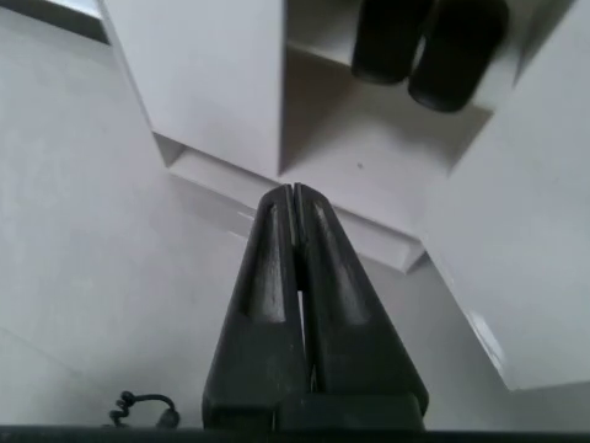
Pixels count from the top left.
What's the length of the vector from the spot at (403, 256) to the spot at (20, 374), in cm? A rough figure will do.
around 77 cm
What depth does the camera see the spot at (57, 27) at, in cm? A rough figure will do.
around 109 cm
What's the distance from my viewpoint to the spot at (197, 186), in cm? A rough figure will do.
around 89 cm
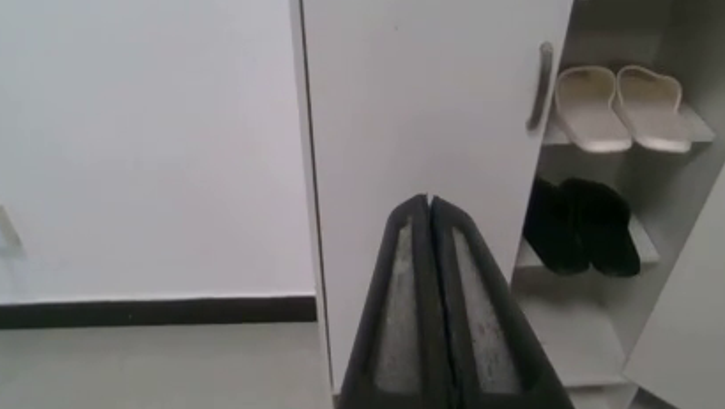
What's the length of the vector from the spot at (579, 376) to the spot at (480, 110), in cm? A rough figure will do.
around 58 cm
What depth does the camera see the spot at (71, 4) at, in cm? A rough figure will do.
around 85 cm
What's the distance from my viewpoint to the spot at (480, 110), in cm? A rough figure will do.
around 63 cm
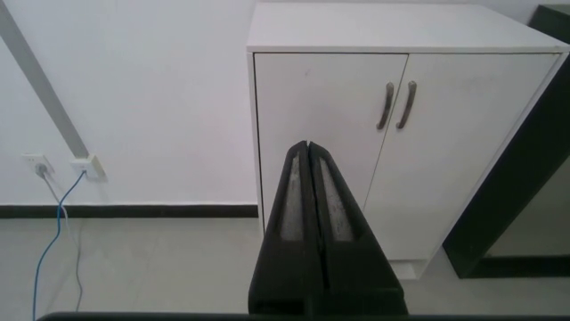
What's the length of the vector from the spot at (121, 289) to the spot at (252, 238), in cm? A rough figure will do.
around 48 cm
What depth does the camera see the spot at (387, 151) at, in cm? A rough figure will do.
around 63 cm
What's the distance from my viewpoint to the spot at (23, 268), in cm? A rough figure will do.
around 104 cm
